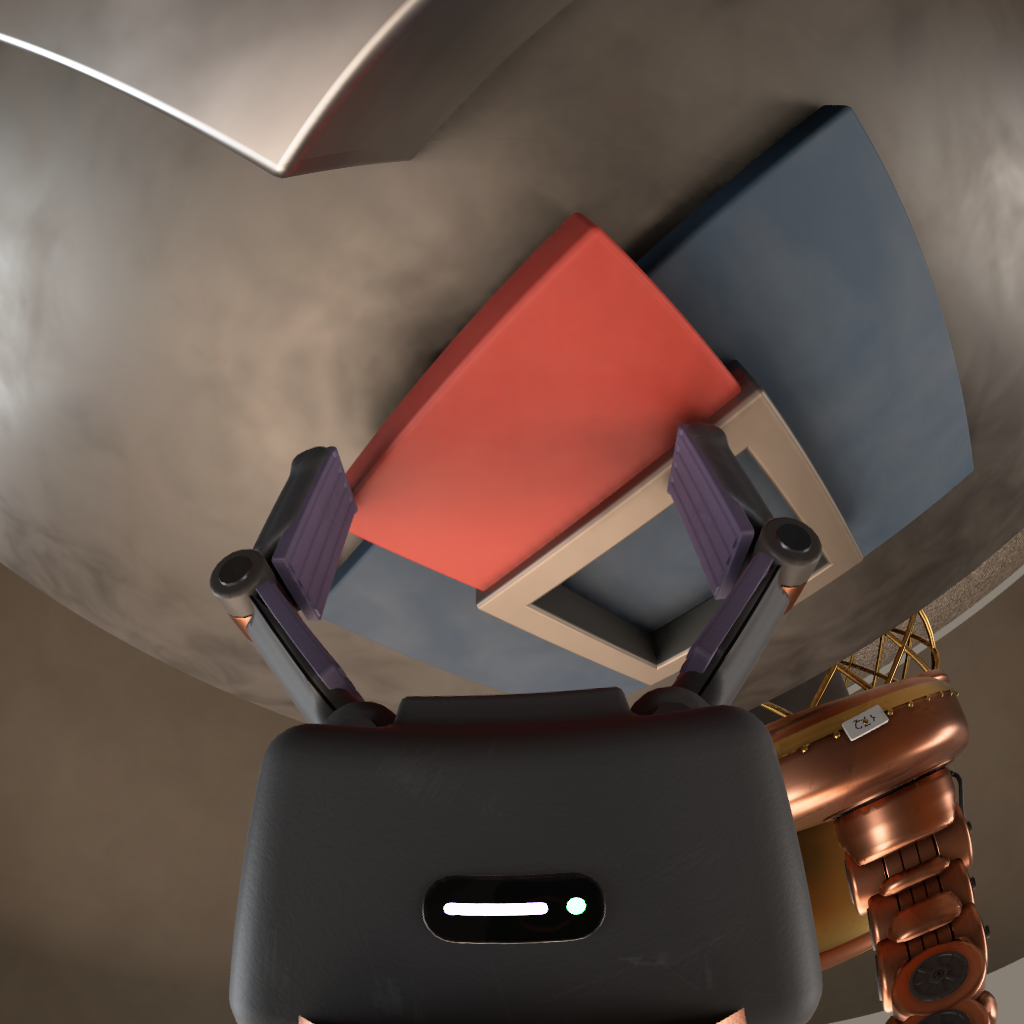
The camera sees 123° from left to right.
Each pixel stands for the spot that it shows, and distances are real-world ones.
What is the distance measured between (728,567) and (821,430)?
0.318 feet

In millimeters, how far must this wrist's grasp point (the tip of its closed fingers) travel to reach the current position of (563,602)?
85

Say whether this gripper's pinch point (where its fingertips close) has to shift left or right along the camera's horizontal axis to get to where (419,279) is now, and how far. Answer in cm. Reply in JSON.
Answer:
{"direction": "left", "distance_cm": 2.7}

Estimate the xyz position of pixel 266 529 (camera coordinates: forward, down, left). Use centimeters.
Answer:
(10.4, 0.4, 5.9)

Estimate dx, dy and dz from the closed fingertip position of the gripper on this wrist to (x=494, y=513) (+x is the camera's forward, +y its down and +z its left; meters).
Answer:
(0.017, 0.014, 0.005)

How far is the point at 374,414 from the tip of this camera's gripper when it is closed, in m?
0.060

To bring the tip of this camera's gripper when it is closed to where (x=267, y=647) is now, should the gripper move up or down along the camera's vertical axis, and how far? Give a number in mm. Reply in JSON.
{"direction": "down", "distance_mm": 42}

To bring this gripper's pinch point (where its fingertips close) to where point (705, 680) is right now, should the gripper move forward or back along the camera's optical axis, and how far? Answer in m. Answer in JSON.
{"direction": "back", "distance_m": 0.059}

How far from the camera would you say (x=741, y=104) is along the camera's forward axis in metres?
0.091

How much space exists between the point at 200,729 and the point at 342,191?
2.637 m

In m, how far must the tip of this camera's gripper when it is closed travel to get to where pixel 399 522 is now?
0.043

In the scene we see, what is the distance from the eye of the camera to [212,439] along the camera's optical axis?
0.547ft

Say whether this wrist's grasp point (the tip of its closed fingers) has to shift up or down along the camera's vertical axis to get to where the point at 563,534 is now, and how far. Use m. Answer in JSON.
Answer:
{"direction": "down", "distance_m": 0.021}

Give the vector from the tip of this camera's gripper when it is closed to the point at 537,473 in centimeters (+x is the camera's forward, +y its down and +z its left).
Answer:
(0.6, 0.2, -0.9)

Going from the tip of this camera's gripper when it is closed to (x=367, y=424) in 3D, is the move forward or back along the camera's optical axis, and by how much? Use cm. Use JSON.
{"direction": "forward", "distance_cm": 3.1}

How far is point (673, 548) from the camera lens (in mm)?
195

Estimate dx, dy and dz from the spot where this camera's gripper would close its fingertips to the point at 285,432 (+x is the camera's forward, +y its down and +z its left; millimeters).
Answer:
(32, -17, 86)

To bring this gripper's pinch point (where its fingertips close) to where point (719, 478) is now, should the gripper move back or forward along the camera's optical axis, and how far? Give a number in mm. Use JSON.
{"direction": "back", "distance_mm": 29}

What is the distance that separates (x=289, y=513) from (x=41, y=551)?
0.954 feet

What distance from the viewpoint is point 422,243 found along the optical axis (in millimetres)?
124
